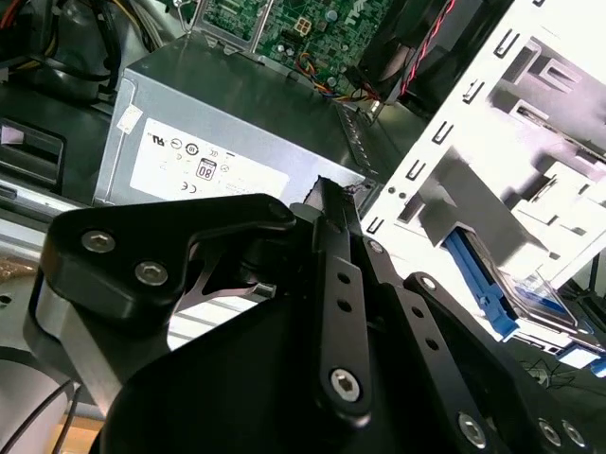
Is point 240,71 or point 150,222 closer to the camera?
point 150,222

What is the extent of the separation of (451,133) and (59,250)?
0.166 meters

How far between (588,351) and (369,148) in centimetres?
24.5

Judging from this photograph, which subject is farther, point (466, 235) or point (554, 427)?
point (466, 235)

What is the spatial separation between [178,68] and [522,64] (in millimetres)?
255

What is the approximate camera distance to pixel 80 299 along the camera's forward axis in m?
0.070

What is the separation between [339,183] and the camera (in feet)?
0.681

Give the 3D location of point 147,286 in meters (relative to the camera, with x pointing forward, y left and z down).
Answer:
(0.069, 0.029, 0.011)

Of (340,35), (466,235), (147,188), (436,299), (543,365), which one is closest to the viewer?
(436,299)

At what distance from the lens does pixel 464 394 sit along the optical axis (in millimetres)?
70

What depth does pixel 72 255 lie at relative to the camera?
6.8cm

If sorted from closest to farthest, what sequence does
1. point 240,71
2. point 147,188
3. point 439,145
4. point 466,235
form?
point 439,145 < point 147,188 < point 240,71 < point 466,235

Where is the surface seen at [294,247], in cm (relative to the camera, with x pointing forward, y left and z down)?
(11.3, 0.2, 0.7)

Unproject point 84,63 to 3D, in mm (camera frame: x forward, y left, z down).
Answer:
(307, 180, -134)

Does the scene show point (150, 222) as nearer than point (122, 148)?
Yes

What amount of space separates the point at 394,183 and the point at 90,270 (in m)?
0.154

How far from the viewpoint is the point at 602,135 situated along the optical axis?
35.9 cm

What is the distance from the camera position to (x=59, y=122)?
294mm

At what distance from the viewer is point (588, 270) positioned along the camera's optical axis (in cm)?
131.1

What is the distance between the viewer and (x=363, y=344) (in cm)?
7.2

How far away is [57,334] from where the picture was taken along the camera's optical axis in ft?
0.253

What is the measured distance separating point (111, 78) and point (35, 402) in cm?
30.6

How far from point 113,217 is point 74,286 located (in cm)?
1.8
